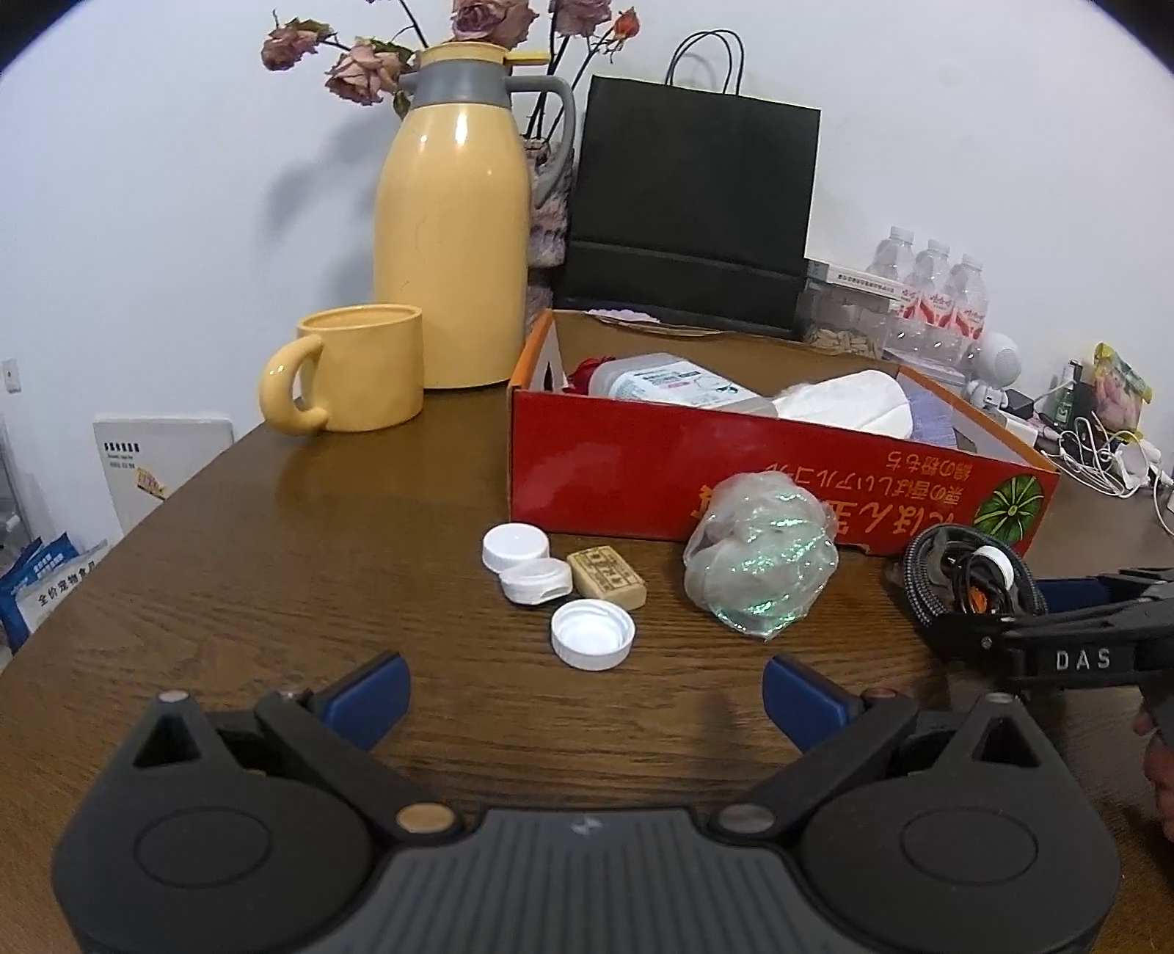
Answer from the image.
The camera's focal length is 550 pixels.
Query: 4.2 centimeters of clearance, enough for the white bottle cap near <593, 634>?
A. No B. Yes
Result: B
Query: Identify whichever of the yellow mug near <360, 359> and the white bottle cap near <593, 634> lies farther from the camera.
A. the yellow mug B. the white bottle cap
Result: A
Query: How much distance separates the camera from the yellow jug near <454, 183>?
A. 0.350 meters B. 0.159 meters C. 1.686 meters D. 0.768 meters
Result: A
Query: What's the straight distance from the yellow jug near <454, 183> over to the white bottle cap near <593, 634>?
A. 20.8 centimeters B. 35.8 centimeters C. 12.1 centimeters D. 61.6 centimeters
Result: B
